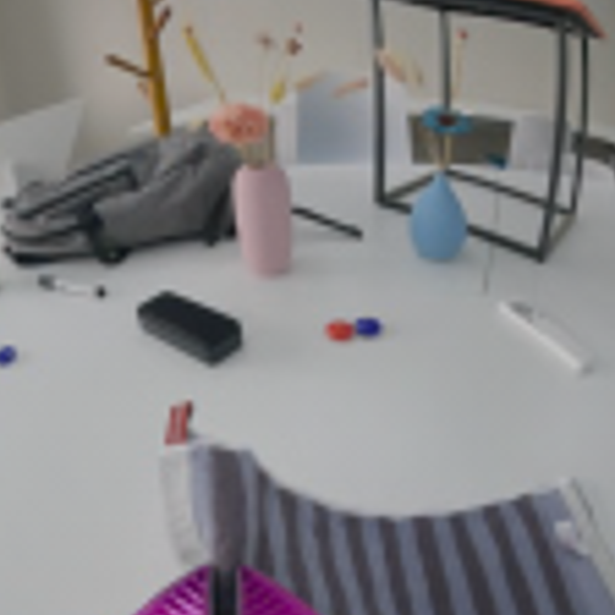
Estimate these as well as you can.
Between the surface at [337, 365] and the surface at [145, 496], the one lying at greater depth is the surface at [337, 365].
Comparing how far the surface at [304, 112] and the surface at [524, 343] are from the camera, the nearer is the surface at [524, 343].
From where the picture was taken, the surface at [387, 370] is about 49 cm away.
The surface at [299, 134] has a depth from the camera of 161 cm.
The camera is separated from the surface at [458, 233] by 68 cm.
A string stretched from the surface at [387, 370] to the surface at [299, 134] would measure 131 cm.
